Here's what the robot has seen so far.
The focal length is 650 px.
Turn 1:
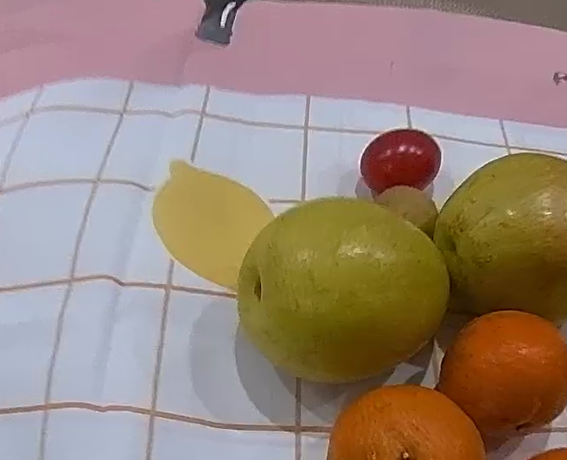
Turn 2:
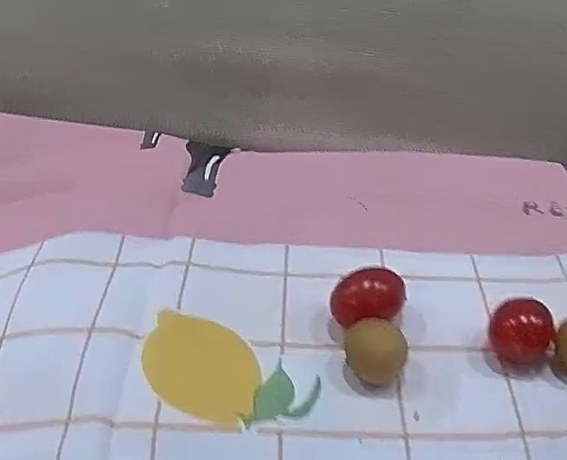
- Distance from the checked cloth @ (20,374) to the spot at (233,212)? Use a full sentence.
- From the spot at (233,212) to the checked cloth @ (20,374) it is 14.6 centimetres.
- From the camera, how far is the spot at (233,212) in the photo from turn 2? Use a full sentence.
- The distance between the lens and the spot at (233,212) in the photo from turn 2 is 35.6 centimetres.
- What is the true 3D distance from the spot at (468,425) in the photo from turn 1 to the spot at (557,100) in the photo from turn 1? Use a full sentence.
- The straight-line distance between the spot at (468,425) in the photo from turn 1 and the spot at (557,100) in the photo from turn 1 is 22.7 centimetres.
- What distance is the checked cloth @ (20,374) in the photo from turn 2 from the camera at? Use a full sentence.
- Measured from the camera, the checked cloth @ (20,374) in the photo from turn 2 is 26.4 centimetres away.
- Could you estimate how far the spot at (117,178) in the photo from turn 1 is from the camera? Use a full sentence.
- The spot at (117,178) in the photo from turn 1 sits 26.5 centimetres from the camera.
